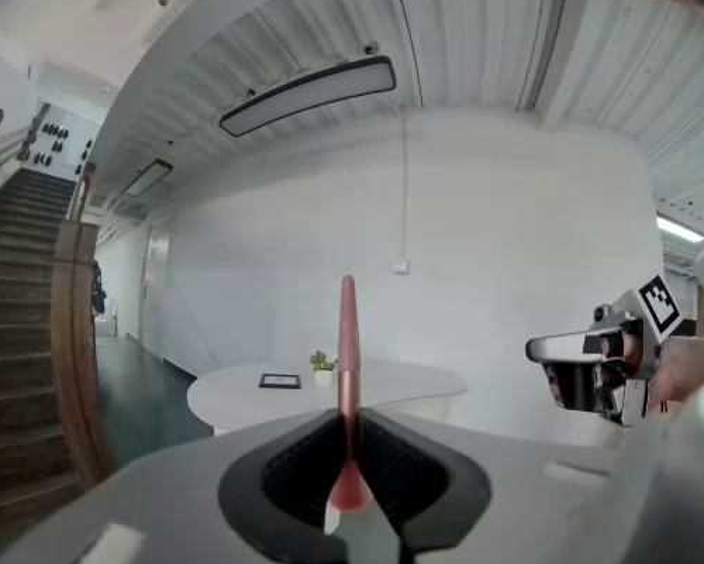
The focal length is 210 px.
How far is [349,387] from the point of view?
0.105 m

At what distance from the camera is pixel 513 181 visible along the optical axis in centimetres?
115.4

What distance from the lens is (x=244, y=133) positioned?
135.3 centimetres

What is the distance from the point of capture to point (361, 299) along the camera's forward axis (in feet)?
4.611

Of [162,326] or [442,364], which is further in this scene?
[162,326]

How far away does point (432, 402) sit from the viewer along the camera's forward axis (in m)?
0.894

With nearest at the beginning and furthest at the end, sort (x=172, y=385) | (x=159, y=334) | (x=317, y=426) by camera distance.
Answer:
(x=317, y=426) < (x=172, y=385) < (x=159, y=334)

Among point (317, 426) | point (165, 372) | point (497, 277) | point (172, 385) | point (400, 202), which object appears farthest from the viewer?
point (165, 372)

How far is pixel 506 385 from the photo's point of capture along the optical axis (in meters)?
1.008

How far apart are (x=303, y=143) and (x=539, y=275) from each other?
2117mm

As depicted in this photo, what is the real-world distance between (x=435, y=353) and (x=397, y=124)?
171.0 centimetres

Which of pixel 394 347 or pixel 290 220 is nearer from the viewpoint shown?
pixel 394 347

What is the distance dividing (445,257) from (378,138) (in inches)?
42.39

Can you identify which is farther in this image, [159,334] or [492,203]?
[159,334]

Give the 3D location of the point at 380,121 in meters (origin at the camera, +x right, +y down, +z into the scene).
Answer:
(0.233, -1.315, 1.547)

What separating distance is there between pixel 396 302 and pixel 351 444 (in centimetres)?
126.0

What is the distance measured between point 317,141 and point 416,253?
1.343 m

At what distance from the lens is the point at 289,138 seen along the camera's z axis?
1.861 meters

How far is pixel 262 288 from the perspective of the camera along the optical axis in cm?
172.1

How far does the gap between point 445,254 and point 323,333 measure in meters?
0.975

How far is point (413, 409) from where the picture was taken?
2.785 feet

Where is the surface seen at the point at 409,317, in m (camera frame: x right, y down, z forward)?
(0.355, 0.220, 1.280)

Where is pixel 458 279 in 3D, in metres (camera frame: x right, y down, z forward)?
(0.639, -0.022, 1.206)
